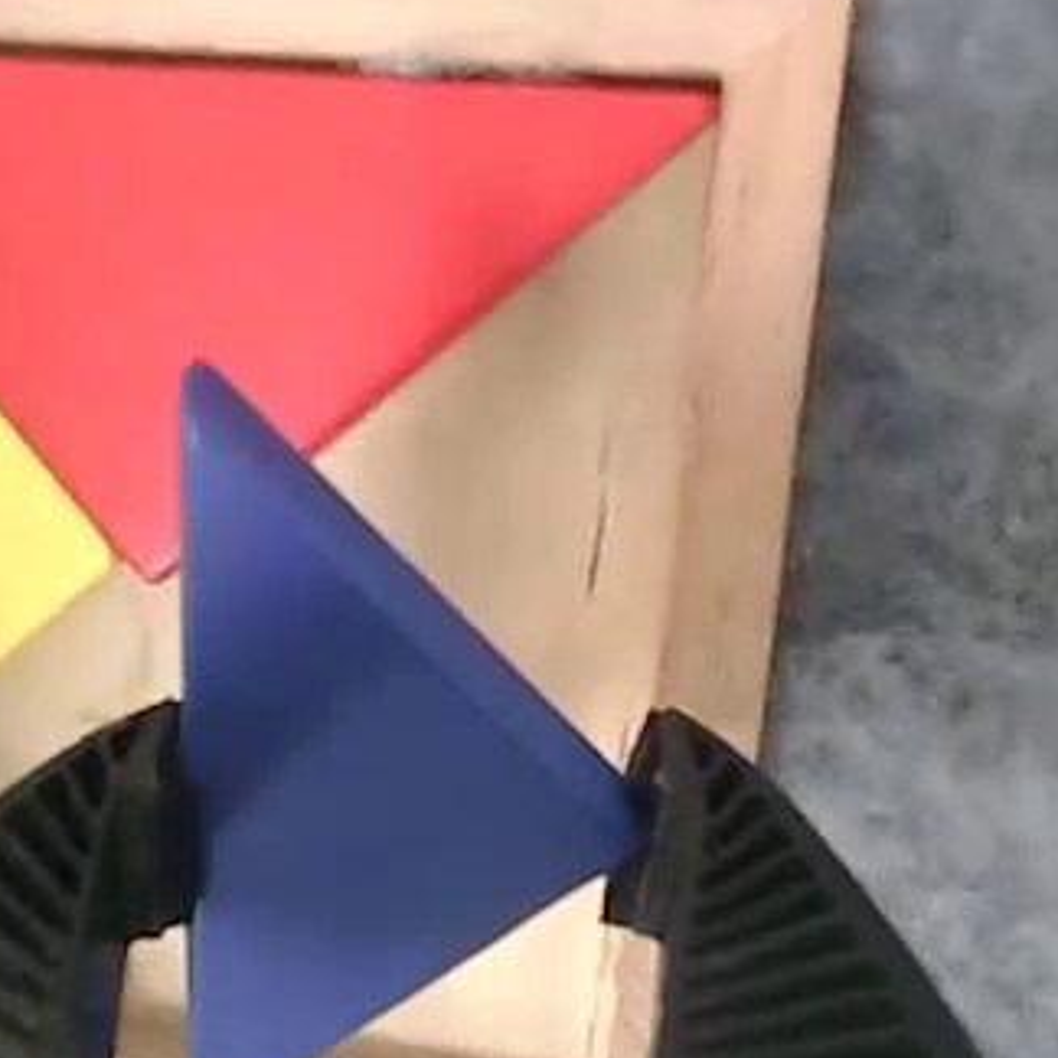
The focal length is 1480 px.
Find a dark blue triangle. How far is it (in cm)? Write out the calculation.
Location: (396, 798)
Edges: (180, 746), (579, 735)
Size in the image = √((579 - 180)² + (746 - 735)²) = 399 px
Real size ≈ 3.2 cm
Depth = focal length × real size / size in the image = 1480 × 3.2 / 399 = 11.9 cm
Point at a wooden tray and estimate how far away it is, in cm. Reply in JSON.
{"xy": [615, 409], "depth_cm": 14.4}
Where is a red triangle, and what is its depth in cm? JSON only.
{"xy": [99, 226], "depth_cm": 14.6}
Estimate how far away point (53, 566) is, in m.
0.152
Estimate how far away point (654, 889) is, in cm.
11.2
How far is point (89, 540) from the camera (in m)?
0.151
